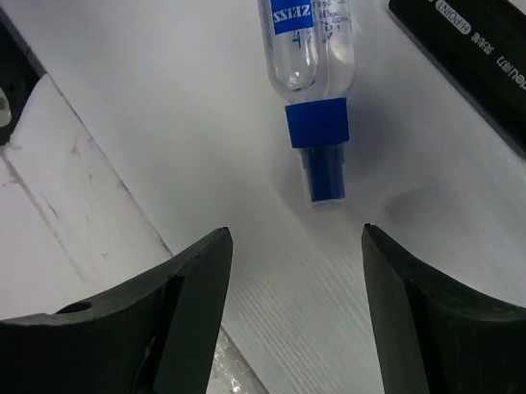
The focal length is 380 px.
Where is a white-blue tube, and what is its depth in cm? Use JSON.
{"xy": [303, 20], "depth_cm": 12.2}
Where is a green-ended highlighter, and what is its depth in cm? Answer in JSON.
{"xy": [509, 58], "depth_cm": 11.2}
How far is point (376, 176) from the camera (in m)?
0.15
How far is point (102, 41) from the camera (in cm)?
20.5
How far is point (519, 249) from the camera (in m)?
0.14
